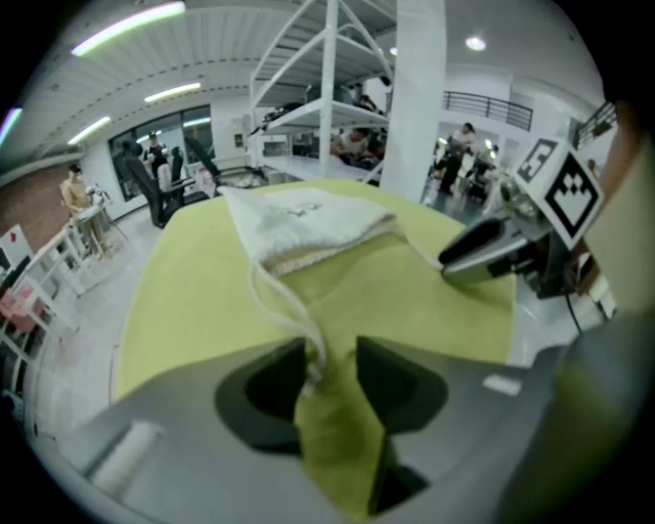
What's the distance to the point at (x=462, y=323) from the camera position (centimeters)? 12.2
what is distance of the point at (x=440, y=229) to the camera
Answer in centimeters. 27.9
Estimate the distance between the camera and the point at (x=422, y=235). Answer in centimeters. 25.2
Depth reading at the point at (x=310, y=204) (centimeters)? 30.7
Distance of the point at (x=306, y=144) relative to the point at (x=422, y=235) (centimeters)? 638.9
